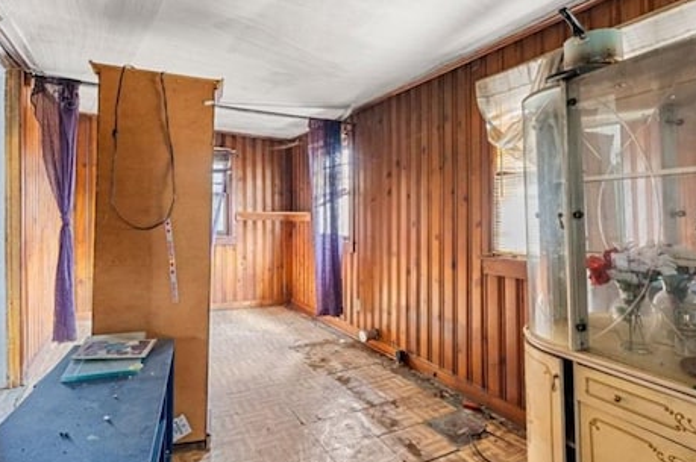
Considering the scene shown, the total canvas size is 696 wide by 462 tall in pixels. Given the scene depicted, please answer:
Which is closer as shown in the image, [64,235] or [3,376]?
[3,376]

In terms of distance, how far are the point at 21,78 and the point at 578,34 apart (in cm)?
388

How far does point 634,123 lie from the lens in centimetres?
172

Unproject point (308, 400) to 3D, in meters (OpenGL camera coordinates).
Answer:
(-0.29, -1.22, -2.92)

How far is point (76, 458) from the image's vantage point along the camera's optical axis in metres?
1.13

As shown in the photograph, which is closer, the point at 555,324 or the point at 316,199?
the point at 555,324

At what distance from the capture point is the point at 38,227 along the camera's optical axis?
3649mm

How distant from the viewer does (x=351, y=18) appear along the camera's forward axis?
235 cm

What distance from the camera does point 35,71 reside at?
3.29 m

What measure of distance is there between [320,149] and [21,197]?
8.86 ft

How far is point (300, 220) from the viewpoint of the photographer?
19.4ft

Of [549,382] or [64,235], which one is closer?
[549,382]

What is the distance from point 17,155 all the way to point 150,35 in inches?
59.7

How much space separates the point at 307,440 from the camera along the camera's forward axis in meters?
2.41

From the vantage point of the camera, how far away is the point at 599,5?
2.15 m

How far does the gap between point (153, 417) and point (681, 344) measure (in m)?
1.98

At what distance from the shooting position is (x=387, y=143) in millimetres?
3884

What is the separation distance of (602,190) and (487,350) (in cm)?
146

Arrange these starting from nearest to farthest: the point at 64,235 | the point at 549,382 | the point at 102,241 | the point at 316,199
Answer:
the point at 549,382, the point at 102,241, the point at 64,235, the point at 316,199

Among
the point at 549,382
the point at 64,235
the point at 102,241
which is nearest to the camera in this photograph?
the point at 549,382

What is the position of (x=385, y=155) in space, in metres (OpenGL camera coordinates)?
(0.37, 0.74, -3.91)

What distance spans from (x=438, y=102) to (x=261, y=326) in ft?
10.9

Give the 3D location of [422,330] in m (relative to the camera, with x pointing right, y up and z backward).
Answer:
(0.64, -0.86, -3.48)
